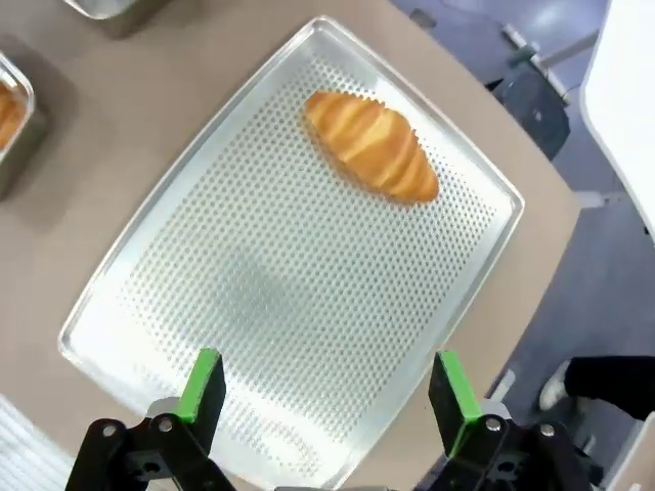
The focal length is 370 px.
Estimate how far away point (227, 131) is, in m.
0.313
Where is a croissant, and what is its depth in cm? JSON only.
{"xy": [370, 146], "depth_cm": 29.8}
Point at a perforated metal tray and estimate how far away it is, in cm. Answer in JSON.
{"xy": [206, 307], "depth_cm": 31.1}
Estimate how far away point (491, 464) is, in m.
0.075
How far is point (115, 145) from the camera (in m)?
0.290
